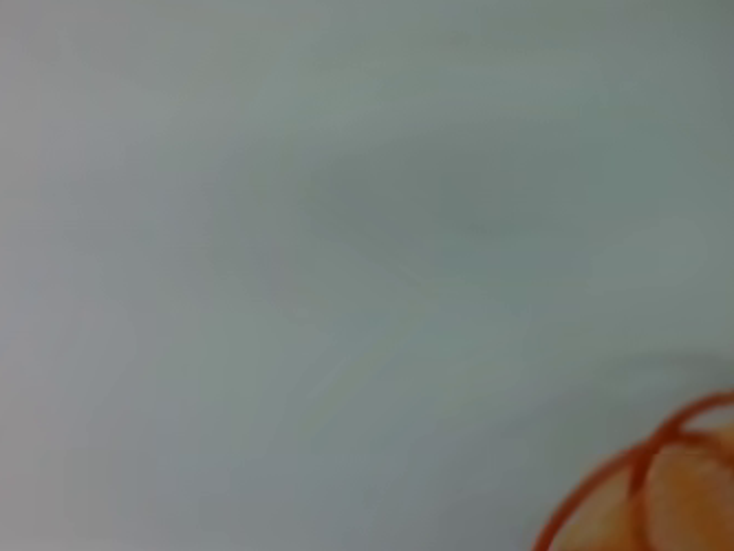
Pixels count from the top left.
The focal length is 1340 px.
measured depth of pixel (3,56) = 47.8cm
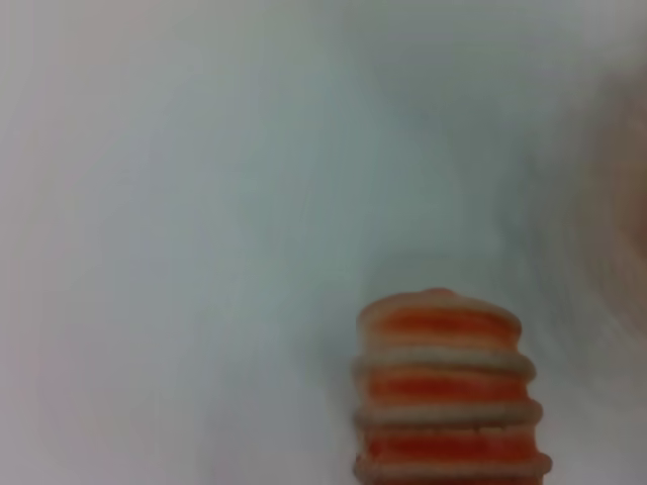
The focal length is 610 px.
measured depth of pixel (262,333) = 24.9cm
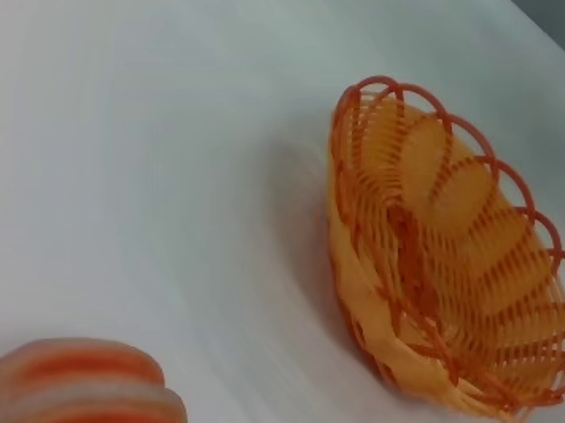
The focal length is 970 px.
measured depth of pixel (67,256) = 33.2cm
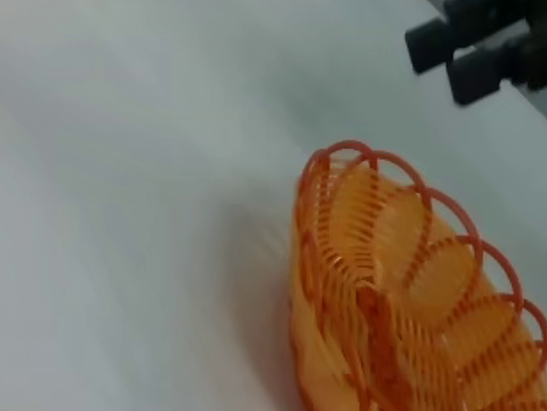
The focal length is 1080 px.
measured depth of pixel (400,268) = 45.4cm
